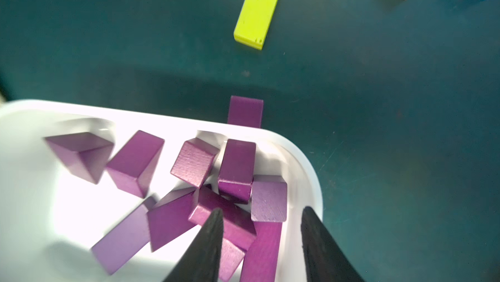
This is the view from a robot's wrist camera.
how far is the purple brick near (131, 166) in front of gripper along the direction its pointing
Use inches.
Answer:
2.6 inches ahead.
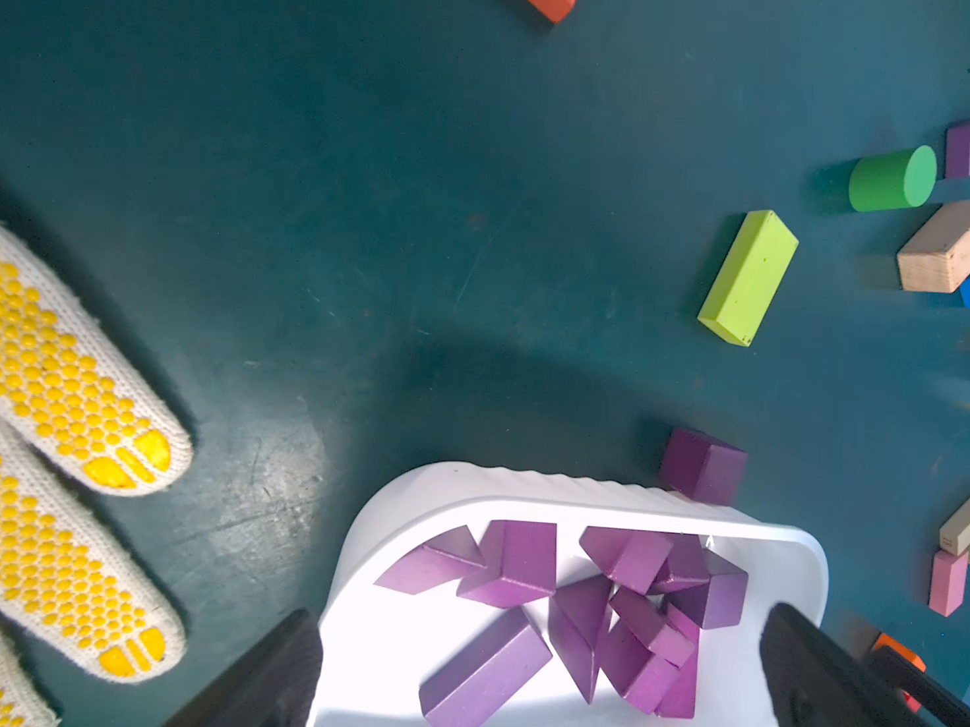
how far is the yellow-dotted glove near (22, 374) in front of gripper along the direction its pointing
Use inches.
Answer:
2.0 inches ahead.
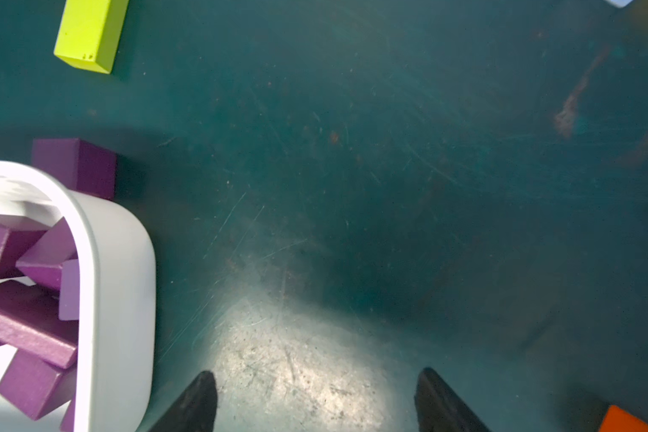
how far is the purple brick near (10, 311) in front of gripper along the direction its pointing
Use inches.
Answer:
2.2 inches ahead.
